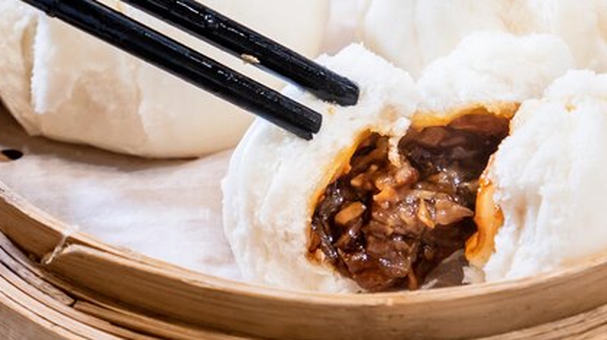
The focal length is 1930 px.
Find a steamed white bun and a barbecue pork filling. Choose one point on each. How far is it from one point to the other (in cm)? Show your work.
Steamed white bun: at (380, 109), depth ~ 32.4 cm
Barbecue pork filling: at (406, 201), depth ~ 32.0 cm
Gap across the image ~ 1.6 cm
Depth gap = 32.4 - 32.0 = 0.4 cm
Straight-line distance = sqrt(gap across the image**2 + depth gap**2) = sqrt(1.6**2 + 0.4**2) = 1.6 cm
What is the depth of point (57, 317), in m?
0.30
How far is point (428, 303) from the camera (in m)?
0.29
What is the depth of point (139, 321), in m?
0.30
